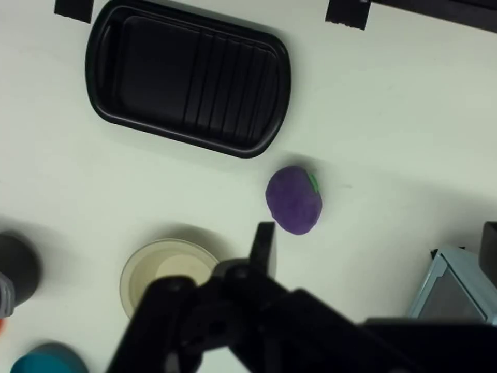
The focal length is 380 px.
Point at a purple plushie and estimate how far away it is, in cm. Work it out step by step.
Location: (292, 190)
Edge pixels: (282, 169), (307, 232)
Size in pixels = sqrt((307 - 282)^2 + (232 - 169)^2) = 68 px
Physical size: about 8.4 cm
Distance = focal length * physical size / size in pixels = 380 * 8.4 / 68 = 46.9 cm
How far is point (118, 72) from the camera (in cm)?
49.0
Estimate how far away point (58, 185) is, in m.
0.536
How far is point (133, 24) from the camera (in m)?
0.475
